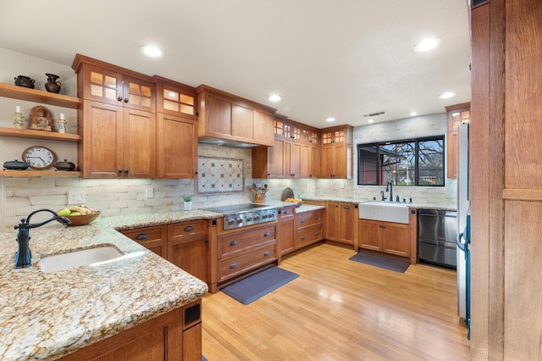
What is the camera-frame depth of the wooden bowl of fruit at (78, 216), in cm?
208.0
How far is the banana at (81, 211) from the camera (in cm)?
211.1
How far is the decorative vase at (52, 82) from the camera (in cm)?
214.1
